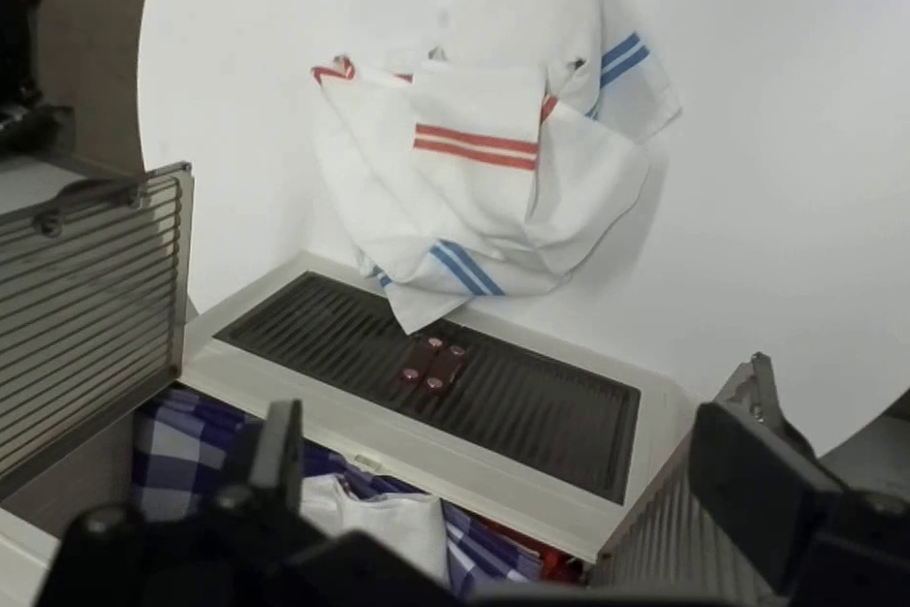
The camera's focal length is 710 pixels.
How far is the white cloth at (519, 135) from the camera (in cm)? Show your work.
Actual span ≈ 33.5 cm
Edge pixels: (343, 223), (658, 67)
Span in the image = sqrt((658 - 343)^2 + (223 - 67)^2) = 352 px
Distance = focal length * actual span / span in the image = 710 * 33.5 / 352 = 67.6 cm
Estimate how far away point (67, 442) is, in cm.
51.5
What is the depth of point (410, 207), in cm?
73.5
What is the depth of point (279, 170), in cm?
86.5
